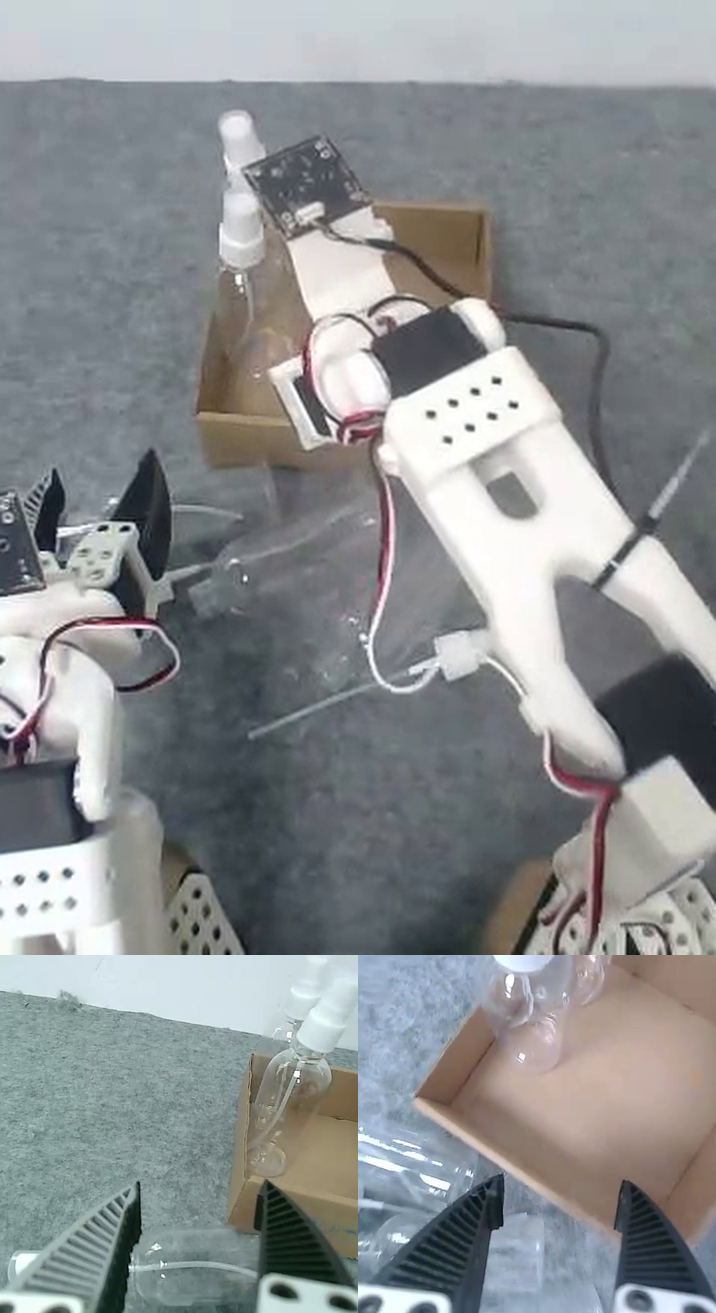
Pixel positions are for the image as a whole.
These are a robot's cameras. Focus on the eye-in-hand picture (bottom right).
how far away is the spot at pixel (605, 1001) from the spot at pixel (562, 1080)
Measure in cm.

6.5

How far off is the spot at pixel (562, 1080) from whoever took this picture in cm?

23.5

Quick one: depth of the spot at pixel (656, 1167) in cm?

22.6

